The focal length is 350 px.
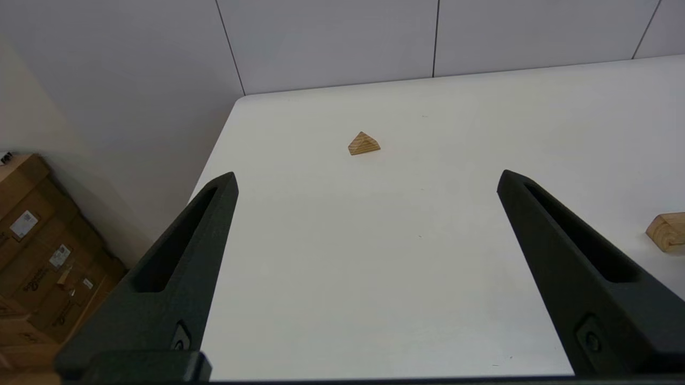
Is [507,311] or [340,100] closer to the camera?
[507,311]

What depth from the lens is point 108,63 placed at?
2.249ft

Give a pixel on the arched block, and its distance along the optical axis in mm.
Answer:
[668,231], 353 mm

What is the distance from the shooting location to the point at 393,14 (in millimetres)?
630

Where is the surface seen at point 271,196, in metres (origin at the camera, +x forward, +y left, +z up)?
(0.482, 0.098, -0.005)

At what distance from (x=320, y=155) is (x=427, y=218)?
201mm

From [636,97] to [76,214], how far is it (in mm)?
1374

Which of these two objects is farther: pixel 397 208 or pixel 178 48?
pixel 178 48

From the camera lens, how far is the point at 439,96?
0.66 metres

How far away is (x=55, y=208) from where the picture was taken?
94.5 cm

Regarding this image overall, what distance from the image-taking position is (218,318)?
35.0 centimetres

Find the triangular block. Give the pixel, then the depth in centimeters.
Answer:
(363, 144), 54.6 centimeters

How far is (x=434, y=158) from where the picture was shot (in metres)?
0.52

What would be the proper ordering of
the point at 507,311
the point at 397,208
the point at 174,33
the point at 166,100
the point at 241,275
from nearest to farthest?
the point at 507,311 < the point at 241,275 < the point at 397,208 < the point at 174,33 < the point at 166,100

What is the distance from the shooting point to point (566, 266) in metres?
0.08

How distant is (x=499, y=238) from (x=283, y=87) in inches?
20.37

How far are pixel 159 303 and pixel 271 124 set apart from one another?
0.58m

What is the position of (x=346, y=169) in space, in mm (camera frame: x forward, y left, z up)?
(513, -6, 34)

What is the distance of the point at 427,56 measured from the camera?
68.2cm
